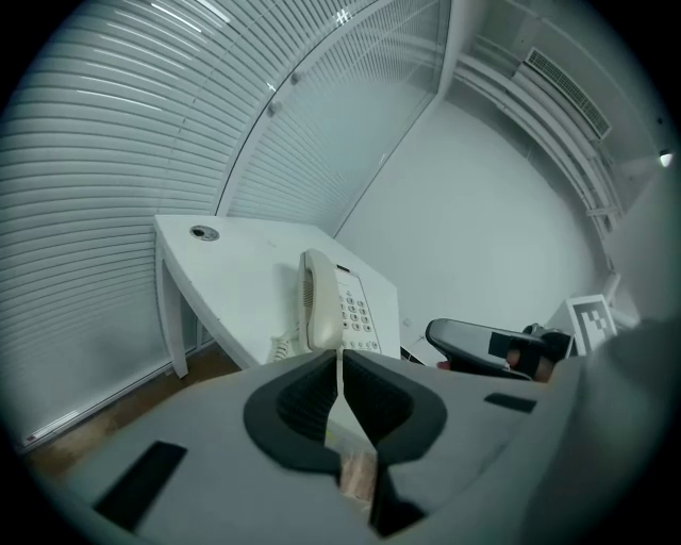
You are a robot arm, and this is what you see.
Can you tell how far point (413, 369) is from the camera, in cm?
It's about 7.2 centimeters away.

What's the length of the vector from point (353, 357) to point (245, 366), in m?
My estimate is 0.190 meters.

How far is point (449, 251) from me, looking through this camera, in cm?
123.1 centimeters, roughly.

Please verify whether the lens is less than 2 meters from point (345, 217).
yes

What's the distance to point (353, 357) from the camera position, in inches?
I'd say 3.7 inches.

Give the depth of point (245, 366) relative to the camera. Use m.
0.189 meters, roughly.

